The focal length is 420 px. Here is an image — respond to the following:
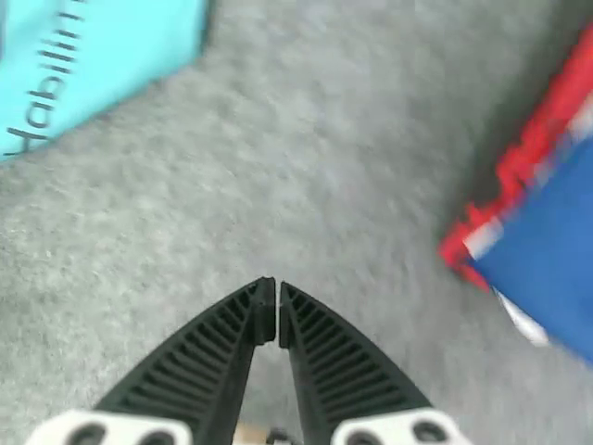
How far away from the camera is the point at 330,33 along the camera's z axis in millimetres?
223

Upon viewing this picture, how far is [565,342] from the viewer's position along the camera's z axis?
18.2 centimetres

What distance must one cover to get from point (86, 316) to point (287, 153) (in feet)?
0.494

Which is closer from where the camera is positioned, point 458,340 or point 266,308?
point 266,308

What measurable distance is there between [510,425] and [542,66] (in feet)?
0.714

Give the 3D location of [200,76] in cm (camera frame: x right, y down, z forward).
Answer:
(-5.6, -7.9, 22.5)

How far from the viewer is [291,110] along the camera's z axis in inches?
9.03

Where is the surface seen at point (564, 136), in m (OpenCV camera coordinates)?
(0.127, -0.042, 0.205)

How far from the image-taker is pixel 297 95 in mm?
228

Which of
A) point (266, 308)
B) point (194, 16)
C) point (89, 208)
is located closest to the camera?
point (266, 308)

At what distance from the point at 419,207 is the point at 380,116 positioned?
0.184 ft

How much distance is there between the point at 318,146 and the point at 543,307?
135 millimetres

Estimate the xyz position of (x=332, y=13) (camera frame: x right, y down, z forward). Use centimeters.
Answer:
(1.4, -11.1, 22.2)

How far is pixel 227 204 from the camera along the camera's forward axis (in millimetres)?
237

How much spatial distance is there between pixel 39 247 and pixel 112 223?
4.4 cm

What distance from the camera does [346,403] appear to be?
0.277ft

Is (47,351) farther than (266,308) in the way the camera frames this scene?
Yes

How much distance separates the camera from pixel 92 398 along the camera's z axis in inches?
9.98

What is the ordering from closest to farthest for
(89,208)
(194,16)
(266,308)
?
1. (266,308)
2. (194,16)
3. (89,208)

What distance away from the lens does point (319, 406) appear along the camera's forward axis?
8.4 cm

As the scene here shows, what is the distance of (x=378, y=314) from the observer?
0.251 m

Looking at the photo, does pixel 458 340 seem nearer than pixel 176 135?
No

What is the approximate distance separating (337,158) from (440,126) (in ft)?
0.196
